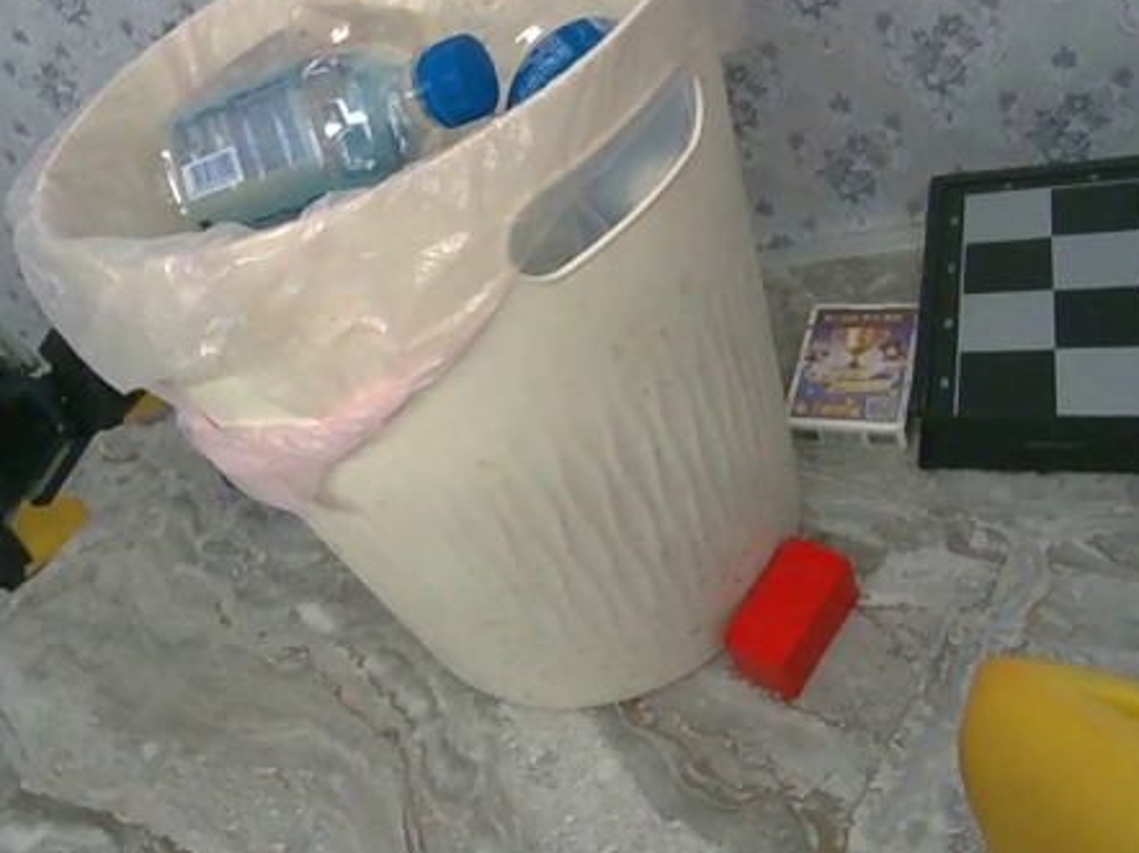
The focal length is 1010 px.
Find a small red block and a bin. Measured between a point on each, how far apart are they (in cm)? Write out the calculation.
Small red block: pixel (789, 619), depth: about 42.6 cm
Bin: pixel (565, 508), depth: about 36.3 cm
Difference across the image: about 11.7 cm
Depth difference = 42.6 - 36.3 = 6.3 cm
Distance = sqrt(difference across the image^2 + depth difference^2) = sqrt(11.7^2 + 6.3^2) = 13.3 cm
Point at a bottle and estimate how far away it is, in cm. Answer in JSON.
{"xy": [341, 117], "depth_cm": 38.8}
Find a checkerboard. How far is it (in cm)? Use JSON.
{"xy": [1104, 295], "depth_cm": 46.8}
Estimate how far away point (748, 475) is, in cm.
41.5
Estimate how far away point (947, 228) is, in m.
0.542
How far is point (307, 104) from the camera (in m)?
0.389
